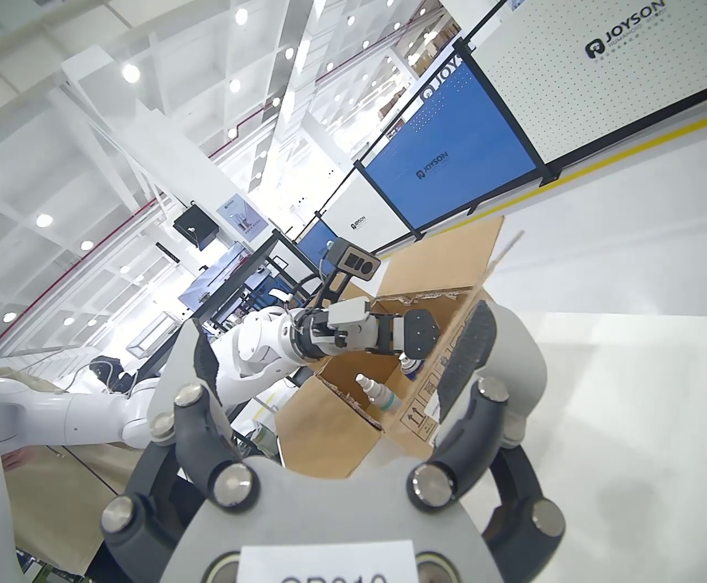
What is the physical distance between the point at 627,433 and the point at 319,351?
0.34m

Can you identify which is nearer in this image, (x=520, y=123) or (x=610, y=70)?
(x=610, y=70)

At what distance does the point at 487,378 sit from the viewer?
0.07 metres

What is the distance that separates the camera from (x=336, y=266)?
0.33 meters

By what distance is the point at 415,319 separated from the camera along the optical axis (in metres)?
0.30

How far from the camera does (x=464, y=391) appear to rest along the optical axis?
7.4 centimetres

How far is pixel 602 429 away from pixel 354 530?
1.204ft

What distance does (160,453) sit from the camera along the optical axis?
0.07 m

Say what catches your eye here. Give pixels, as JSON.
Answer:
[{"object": "white spray bottle", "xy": [381, 395]}, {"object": "blue-topped can", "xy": [410, 365]}]

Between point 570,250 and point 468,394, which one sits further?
point 570,250

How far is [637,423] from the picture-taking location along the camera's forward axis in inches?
9.95

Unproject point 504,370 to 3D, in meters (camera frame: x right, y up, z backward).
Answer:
(0.043, -0.023, -0.074)

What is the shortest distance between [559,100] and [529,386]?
2.42 metres

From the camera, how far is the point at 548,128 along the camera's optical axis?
1818 millimetres

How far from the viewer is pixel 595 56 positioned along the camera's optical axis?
1346 mm

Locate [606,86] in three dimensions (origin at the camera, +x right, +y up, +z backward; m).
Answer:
(1.524, 1.210, -1.420)

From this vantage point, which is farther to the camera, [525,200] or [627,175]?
[525,200]

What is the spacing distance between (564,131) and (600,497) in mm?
2377
